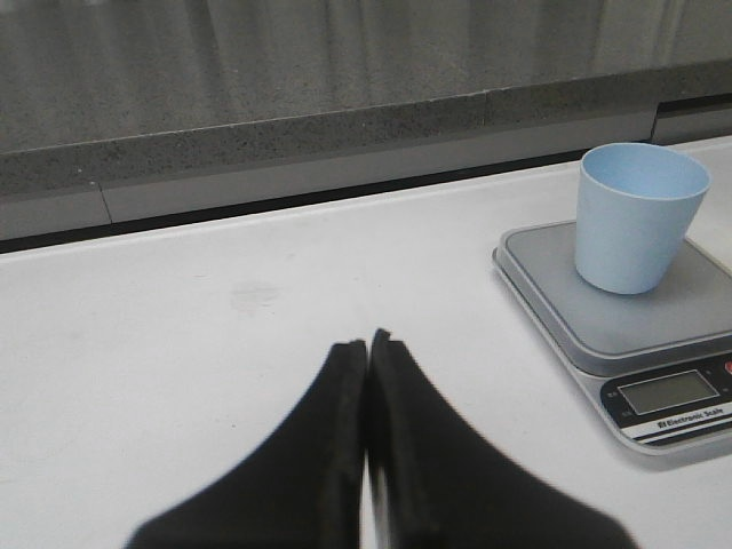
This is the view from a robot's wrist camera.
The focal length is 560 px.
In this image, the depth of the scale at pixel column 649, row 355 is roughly 0.349 metres.
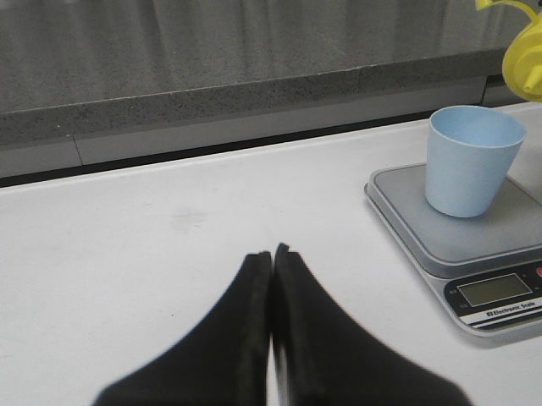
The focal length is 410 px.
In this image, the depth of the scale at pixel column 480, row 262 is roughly 0.349 metres.
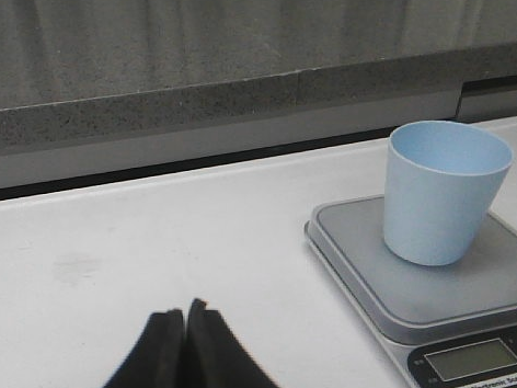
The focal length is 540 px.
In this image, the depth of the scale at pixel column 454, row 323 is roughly 0.349 metres.
